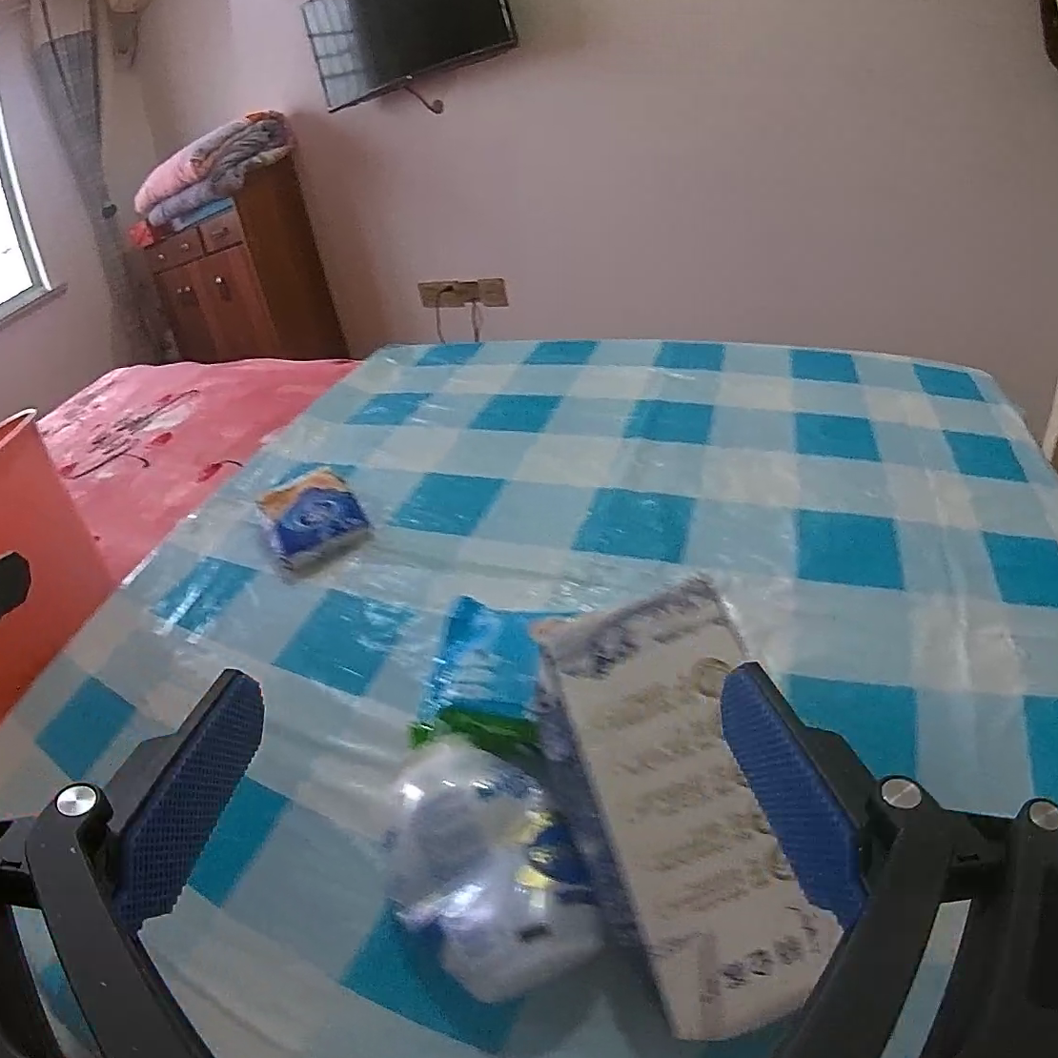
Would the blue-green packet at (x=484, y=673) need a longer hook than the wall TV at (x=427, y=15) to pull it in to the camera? no
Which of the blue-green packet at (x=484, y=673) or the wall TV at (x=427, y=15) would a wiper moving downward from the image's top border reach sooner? the wall TV
